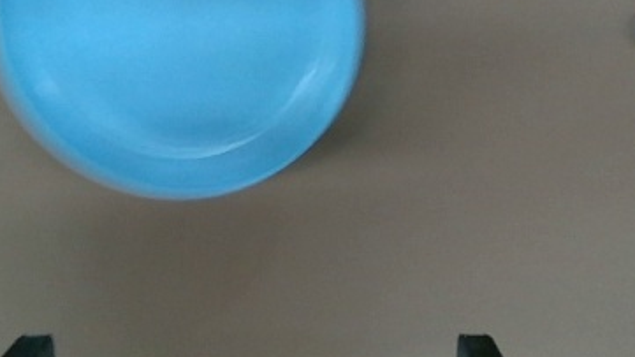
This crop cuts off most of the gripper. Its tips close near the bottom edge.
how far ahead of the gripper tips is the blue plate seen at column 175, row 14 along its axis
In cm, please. ~22.7 centimeters
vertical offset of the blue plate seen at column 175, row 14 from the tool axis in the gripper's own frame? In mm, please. 86 millimeters up
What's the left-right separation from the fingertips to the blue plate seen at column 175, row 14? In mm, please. 61 millimeters left
